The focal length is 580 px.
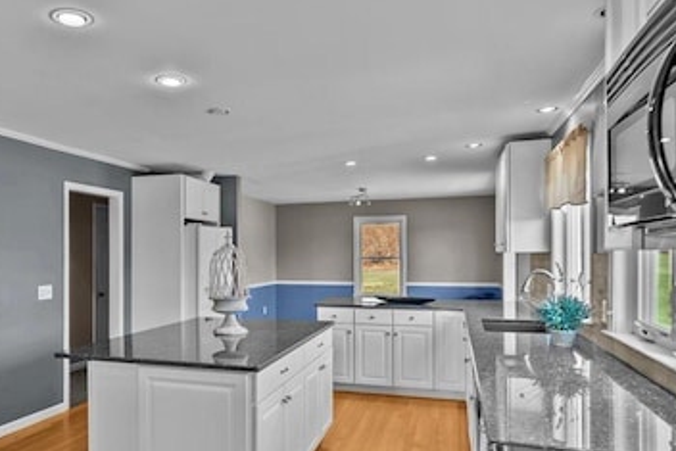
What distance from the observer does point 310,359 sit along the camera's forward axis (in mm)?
3609

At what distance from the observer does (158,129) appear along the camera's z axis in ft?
13.6

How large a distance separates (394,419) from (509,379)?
112 inches

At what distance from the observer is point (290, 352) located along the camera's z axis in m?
3.12

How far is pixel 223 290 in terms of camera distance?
5.45 meters

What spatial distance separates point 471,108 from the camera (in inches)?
156

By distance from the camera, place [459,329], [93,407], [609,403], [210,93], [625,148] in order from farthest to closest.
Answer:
[459,329], [210,93], [93,407], [609,403], [625,148]

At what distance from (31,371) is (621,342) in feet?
13.0

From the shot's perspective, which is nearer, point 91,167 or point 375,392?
point 91,167

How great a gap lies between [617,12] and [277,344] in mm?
2105

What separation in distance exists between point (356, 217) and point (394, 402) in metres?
4.09

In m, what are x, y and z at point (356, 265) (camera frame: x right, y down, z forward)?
(0.23, 0.64, 9.21)

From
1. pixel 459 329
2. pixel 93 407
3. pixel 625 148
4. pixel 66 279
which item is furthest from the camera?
pixel 459 329

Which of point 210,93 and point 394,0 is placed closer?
point 394,0

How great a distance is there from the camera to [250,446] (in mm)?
2557

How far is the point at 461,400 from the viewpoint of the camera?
578 centimetres

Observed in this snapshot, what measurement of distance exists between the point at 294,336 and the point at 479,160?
3.26m

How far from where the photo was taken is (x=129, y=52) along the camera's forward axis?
8.52 ft

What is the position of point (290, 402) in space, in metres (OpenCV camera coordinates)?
(-0.27, 0.98, 3.16)

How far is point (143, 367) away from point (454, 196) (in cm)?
694

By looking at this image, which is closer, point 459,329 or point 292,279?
point 459,329

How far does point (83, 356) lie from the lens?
2.67 metres

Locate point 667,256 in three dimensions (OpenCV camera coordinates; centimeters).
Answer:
(123, 13, 250)
